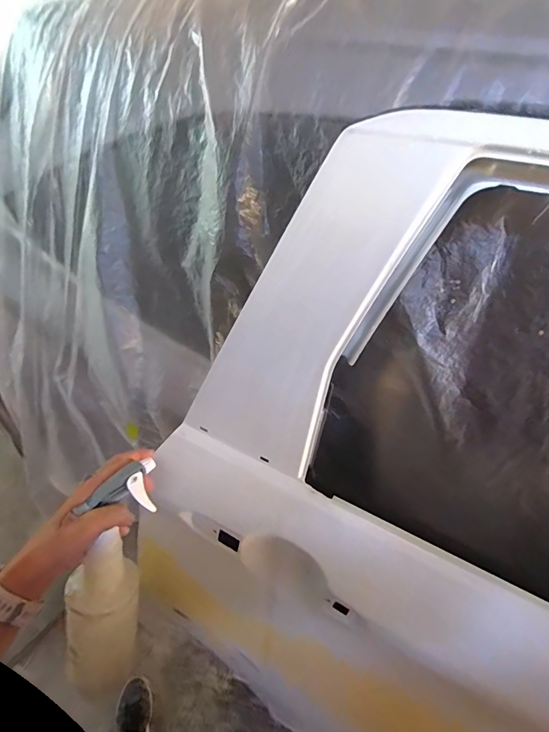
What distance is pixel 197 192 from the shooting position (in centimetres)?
54.8

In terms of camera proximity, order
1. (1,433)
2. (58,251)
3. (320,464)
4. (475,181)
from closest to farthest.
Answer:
(475,181)
(320,464)
(58,251)
(1,433)

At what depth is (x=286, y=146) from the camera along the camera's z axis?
0.469m

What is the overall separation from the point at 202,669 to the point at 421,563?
1280 mm

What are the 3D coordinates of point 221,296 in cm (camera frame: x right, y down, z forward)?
(-7.4, -9.7, 53.5)

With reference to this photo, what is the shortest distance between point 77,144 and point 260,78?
351mm

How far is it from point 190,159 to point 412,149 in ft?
1.107

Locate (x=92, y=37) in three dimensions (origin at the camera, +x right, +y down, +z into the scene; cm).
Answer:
(-28.9, -52.3, 61.0)

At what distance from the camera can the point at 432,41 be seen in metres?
0.388

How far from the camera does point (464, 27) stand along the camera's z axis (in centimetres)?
37.8

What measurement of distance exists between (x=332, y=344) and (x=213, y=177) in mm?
279

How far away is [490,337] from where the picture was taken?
1.346ft

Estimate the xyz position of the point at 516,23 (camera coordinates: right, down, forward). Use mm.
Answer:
(227, -322, 360)

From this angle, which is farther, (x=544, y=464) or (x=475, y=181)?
(x=544, y=464)

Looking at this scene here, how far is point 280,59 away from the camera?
46.0 cm

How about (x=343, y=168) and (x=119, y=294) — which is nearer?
(x=343, y=168)

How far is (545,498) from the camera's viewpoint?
0.422 metres

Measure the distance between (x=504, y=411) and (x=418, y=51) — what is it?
386 mm

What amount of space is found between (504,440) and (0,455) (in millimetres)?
2097

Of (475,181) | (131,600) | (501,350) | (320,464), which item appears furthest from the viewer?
(320,464)

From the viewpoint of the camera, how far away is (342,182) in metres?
0.350

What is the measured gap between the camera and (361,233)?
0.359m

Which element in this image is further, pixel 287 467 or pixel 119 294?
pixel 119 294
